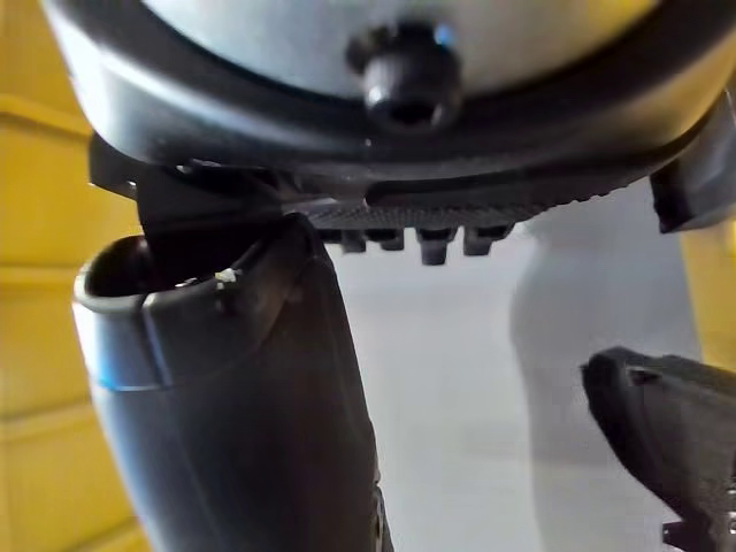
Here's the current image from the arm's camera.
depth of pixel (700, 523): 8.5cm.
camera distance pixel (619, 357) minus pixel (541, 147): 2.9cm.
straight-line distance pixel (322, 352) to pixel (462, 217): 4.6cm.
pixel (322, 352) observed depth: 6.8cm.
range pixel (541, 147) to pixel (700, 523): 10.5cm.
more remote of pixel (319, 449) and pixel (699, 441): Pixel (699, 441).
